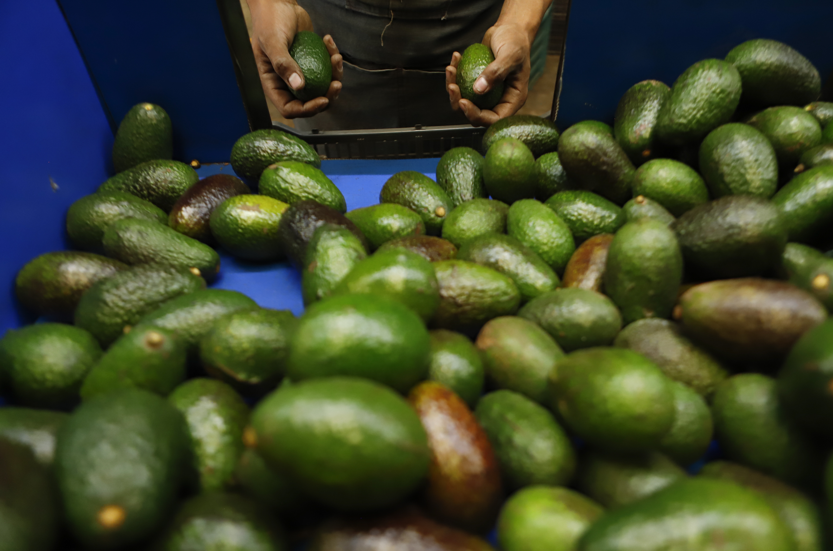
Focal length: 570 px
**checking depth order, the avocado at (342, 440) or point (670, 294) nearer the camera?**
avocado at (342, 440)

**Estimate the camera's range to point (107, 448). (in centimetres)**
32.3

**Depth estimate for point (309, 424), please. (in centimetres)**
30.3

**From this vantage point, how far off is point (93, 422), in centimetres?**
33.4

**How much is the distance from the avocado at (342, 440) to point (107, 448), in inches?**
5.4

